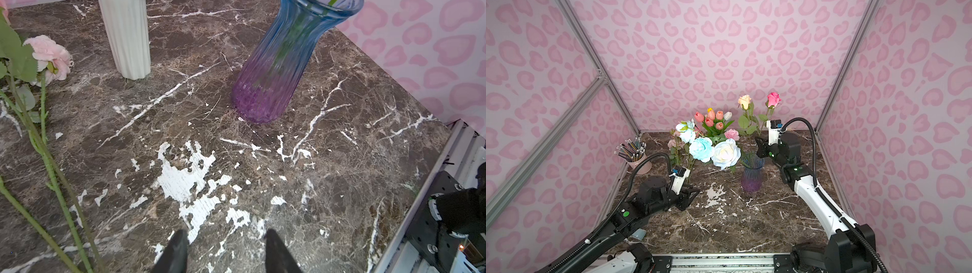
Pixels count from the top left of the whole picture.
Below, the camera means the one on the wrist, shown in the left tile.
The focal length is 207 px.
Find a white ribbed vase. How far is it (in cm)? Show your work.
Position in the image: (123, 12)
Edges: (101, 13), (146, 5)
Size in the image = √((146 - 101)² + (13 - 5)²) = 46 px
True size ≈ 5.9 cm
Depth = focal length · true size / size in the image = 207 · 5.9 / 46 = 26.6 cm
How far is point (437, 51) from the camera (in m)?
0.538
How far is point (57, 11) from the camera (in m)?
0.415
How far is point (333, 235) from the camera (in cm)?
32.3
